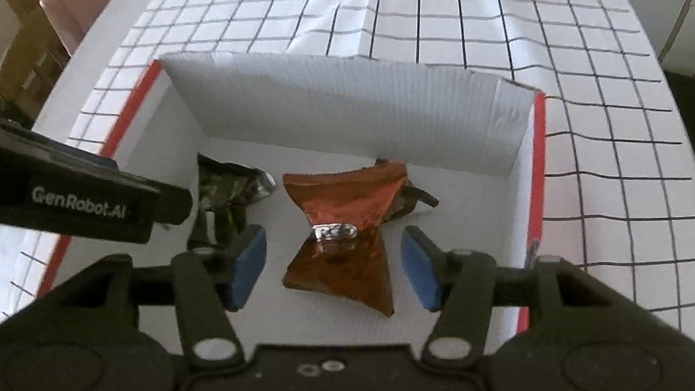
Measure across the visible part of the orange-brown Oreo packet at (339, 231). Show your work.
Physical size ≈ 7.9 cm
Edge pixels: (333, 295), (345, 172)
Size in pixels = √((345 − 333)² + (295 − 172)²) = 124 px
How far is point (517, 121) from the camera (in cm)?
23.5
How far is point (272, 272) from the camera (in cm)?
28.3
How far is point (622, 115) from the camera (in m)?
0.300
